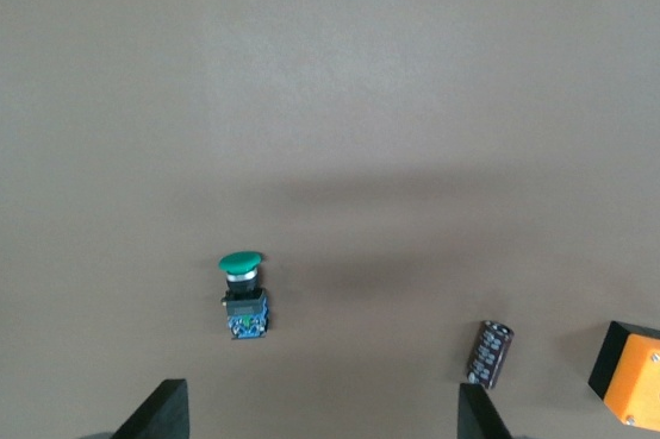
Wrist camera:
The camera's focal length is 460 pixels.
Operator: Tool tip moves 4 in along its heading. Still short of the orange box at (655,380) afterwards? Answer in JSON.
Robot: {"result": true}
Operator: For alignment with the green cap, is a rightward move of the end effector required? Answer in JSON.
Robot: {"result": false}
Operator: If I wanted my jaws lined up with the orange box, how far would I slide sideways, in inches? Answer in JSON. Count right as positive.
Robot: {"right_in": 11.2}
